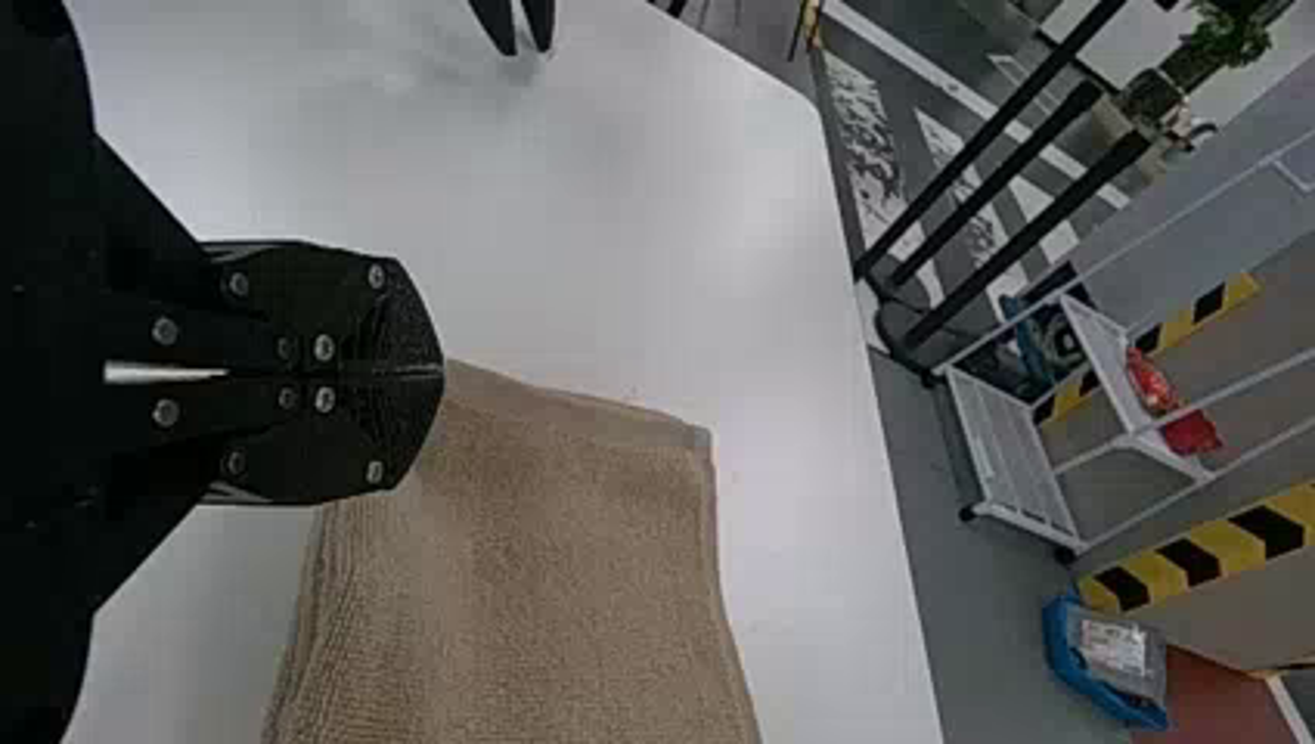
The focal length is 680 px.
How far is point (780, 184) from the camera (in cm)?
67.7
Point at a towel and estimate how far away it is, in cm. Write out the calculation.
Location: (559, 571)
Edges: (311, 553), (714, 553)
Size in the image = 714 − 311 = 403 px
Physical size ≈ 17.8 cm
Distance = focal length × physical size / size in the image = 680 × 17.8 / 403 = 30.0 cm
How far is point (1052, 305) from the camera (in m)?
2.455
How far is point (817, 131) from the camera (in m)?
0.811
